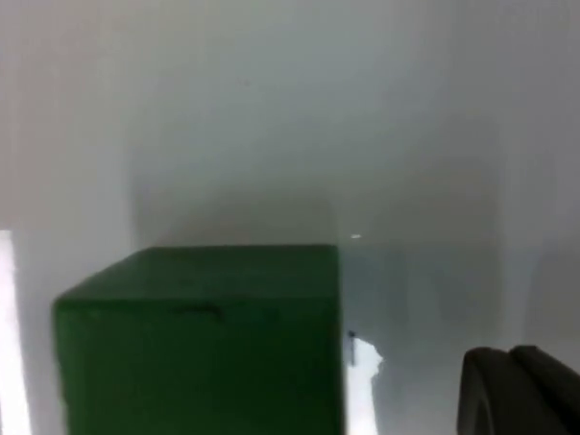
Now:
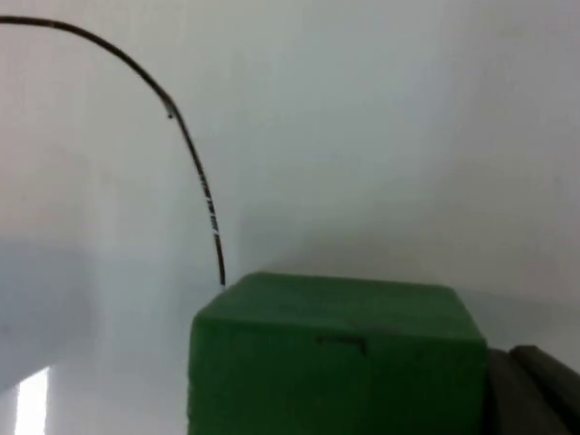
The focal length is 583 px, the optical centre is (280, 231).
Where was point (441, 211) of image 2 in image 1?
[114, 205]
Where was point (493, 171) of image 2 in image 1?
[149, 163]
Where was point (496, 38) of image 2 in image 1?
[127, 39]
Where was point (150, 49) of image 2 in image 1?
out of view
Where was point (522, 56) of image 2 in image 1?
[153, 53]
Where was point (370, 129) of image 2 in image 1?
[37, 136]
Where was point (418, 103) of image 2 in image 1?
[73, 107]
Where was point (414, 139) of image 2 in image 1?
[77, 142]
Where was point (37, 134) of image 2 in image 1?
out of view
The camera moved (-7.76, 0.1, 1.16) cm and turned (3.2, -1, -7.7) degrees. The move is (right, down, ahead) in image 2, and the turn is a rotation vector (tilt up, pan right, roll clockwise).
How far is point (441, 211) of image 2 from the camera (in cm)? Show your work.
Match in image 1: (114, 205)
Lens distortion: small
Without the rotation = (114, 205) rotated by (-3.2, 1, 7.7) degrees = (128, 216)
Shift in x = 128 - 441 = -313 px
Pixels from centre = 128 - 280 = -152 px
Depth = (focal length * move right - pixels from centre * move ahead) / shift = (583 * (-7.76) - (-152) * 1.16) / (-313) = (-4524.08 - (-176.32)) / (-313) = -4347.76 / (-313) = 13.9 cm
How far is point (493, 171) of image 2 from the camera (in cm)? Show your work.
Match in image 1: (149, 163)
Lens distortion: small
Without the rotation = (149, 163) rotated by (-3.2, 1, 7.7) degrees = (168, 180)
Shift in x = 168 - 493 = -325 px
Pixels from centre = 168 - 280 = -112 px
Depth = (focal length * move right - pixels from centre * move ahead) / shift = (583 * (-7.76) - (-112) * 1.16) / (-325) = (-4524.08 - (-129.92)) / (-325) = -4394.16 / (-325) = 13.5 cm
